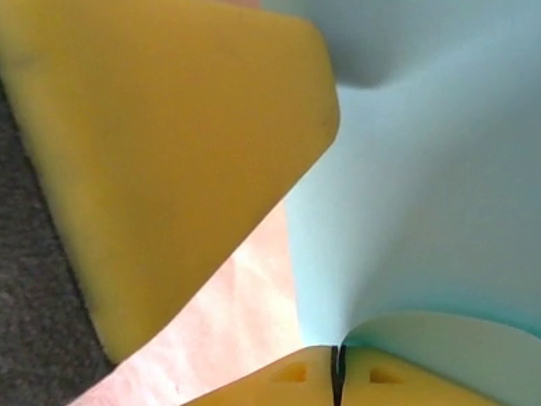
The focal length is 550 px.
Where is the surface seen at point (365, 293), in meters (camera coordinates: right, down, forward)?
(0.016, 0.015, 0.090)

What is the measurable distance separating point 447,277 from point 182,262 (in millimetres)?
40

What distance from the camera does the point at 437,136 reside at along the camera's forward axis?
0.221 feet

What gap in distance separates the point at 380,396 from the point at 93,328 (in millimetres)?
41

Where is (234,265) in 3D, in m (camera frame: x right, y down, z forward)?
(-0.008, 0.014, 0.124)

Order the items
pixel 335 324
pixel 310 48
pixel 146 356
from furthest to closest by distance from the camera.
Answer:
pixel 146 356 → pixel 335 324 → pixel 310 48

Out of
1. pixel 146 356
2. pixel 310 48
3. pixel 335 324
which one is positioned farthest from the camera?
pixel 146 356

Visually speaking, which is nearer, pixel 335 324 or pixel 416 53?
pixel 416 53

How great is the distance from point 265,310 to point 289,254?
20 millimetres

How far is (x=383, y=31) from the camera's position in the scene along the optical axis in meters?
0.07

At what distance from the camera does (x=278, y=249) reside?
0.11m

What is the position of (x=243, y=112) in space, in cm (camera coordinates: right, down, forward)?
(-0.3, -0.9, 5.6)

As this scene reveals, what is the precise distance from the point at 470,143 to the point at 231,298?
0.08 m

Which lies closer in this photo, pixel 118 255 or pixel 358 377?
pixel 118 255

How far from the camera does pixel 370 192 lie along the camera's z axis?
81 mm

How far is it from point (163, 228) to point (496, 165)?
0.04 m

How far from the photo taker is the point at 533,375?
0.07 m

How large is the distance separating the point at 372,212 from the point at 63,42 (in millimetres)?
52

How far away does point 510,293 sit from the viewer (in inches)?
2.61

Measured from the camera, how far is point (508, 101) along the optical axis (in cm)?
5.8

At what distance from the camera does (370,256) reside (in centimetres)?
8.6

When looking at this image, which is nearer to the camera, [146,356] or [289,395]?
[289,395]

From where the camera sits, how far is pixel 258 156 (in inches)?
2.27
